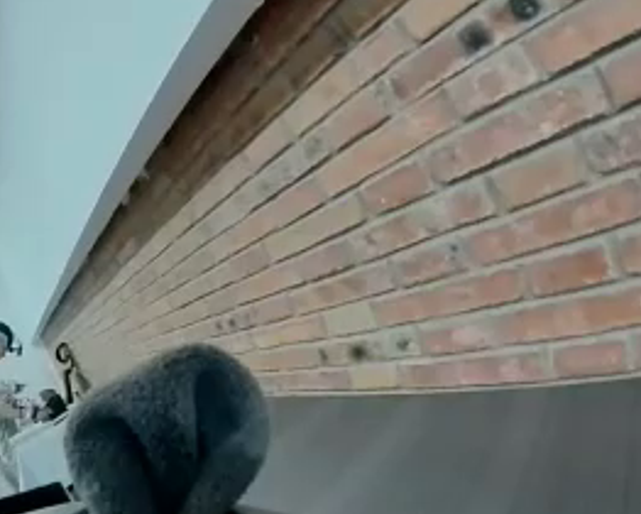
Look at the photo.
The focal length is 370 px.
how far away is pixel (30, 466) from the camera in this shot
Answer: 1198 mm
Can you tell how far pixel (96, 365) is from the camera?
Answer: 2030 mm
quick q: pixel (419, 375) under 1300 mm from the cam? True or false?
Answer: True
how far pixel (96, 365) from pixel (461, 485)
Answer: 2336 mm
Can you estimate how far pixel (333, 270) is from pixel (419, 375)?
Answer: 238 mm
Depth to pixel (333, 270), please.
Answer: 705 mm
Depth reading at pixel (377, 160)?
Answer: 595 mm
